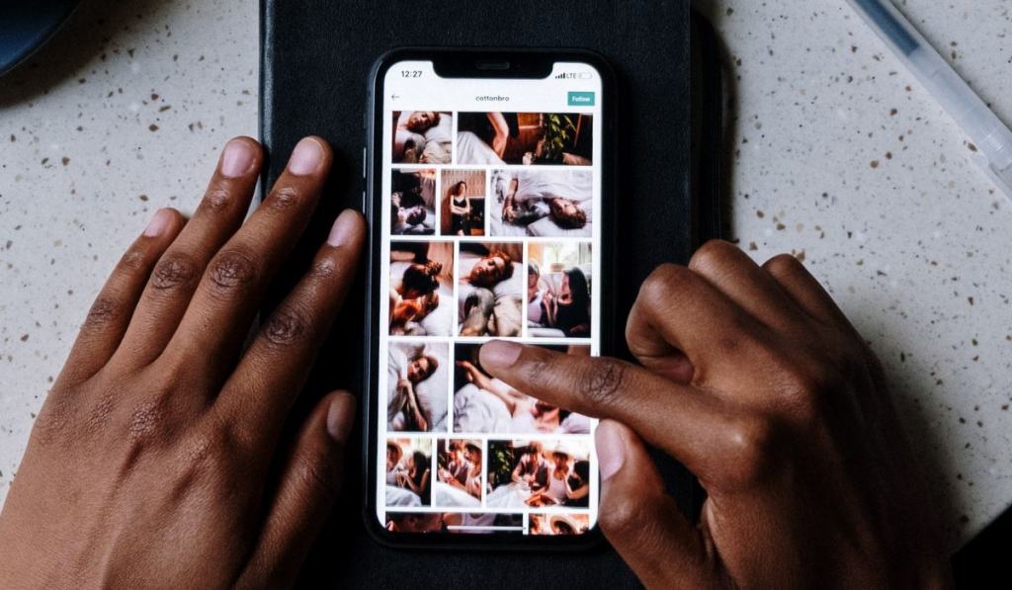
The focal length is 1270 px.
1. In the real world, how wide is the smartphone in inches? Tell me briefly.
Just about 2.7 in.
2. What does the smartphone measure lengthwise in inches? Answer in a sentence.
That's around 5.6 in.
